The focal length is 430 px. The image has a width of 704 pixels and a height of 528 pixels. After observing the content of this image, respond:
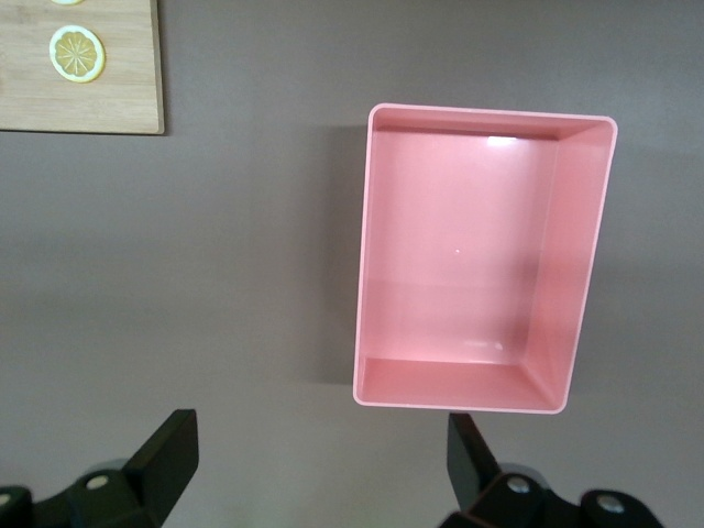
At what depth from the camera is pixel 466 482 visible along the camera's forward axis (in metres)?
0.123

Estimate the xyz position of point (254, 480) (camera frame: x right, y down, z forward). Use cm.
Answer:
(-14.6, 31.4, 61.8)

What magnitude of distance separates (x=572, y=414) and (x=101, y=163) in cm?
70.1

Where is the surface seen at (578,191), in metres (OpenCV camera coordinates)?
(0.245, -0.081, 0.464)

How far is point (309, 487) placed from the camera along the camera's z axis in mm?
620

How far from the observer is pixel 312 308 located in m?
0.557

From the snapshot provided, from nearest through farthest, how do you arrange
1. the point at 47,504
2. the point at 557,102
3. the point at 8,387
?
1. the point at 47,504
2. the point at 557,102
3. the point at 8,387

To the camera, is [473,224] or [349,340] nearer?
[473,224]

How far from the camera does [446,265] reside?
0.542m

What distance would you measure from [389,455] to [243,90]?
1.713ft

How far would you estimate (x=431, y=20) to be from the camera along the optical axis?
18.75 inches

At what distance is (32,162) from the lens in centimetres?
51.6

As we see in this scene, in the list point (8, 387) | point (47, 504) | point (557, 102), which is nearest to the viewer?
point (47, 504)

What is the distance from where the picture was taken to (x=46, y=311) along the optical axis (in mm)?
560

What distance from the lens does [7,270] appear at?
547mm

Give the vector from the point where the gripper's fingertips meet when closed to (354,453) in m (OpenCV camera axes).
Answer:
(0.011, 0.209, 0.443)

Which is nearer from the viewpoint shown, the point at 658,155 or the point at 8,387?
the point at 658,155

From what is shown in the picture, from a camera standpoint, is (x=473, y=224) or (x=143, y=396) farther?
(x=143, y=396)

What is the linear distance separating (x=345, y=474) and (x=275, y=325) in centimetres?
24.9

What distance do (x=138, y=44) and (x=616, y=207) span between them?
0.595 metres

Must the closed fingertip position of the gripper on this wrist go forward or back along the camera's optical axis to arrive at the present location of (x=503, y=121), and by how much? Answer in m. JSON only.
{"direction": "forward", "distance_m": 0.288}

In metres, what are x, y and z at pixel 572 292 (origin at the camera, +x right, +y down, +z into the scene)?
(0.239, 0.029, 0.464)

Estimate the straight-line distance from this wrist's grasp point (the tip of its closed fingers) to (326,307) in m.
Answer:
0.393

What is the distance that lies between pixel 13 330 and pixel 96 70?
36.1 centimetres

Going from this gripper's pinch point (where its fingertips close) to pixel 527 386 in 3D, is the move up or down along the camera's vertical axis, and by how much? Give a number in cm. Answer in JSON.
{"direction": "down", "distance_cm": 9.0}

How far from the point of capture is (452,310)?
0.556 m

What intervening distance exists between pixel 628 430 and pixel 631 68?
477 millimetres
